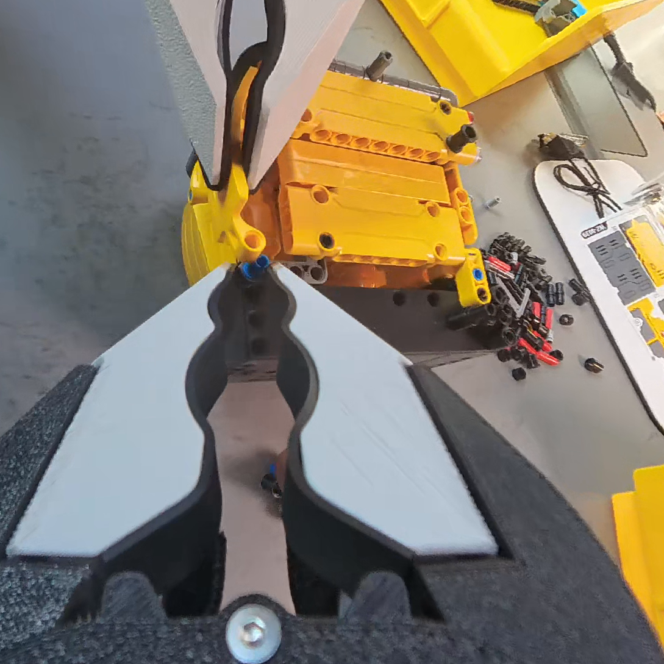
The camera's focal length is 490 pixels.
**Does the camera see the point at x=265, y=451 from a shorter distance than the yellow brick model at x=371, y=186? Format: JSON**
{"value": false}

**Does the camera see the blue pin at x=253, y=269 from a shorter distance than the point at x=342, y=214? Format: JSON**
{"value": true}

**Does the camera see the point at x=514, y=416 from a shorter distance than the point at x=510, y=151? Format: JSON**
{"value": true}

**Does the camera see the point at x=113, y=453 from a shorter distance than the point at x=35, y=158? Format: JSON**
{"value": true}

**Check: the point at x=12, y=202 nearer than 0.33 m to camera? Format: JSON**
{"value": true}

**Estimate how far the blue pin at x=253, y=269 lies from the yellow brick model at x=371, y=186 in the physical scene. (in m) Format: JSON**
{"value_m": 0.06}

